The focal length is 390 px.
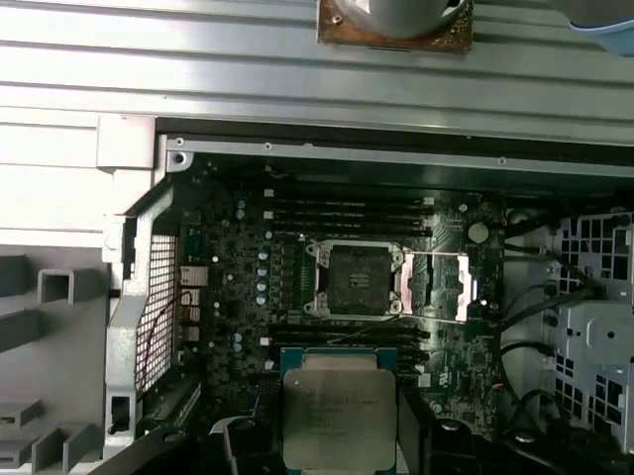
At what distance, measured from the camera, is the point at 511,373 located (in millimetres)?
397

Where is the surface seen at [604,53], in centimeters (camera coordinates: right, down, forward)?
(30.9, -20.0, 41.4)

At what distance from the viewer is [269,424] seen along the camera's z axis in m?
0.12

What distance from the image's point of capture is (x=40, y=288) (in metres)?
0.34

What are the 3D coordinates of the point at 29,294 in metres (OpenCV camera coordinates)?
(-0.274, 0.051, 0.373)

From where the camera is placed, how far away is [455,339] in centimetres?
38.1

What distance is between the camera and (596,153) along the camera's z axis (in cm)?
23.3

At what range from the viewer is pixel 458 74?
1.332ft

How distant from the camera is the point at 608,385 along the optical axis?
32.7 centimetres

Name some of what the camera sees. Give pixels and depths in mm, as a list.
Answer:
- cpu (338, 410): 147 mm
- motherboard (238, 296): 369 mm

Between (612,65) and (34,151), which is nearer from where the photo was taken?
(34,151)

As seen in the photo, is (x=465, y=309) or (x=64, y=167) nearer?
(x=465, y=309)

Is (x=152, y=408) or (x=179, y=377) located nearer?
(x=152, y=408)

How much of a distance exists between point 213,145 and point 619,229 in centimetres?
33.0

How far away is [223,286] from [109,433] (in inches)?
6.57

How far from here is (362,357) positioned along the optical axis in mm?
157

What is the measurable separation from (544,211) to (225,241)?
0.32m

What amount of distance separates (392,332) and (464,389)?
9.2 centimetres
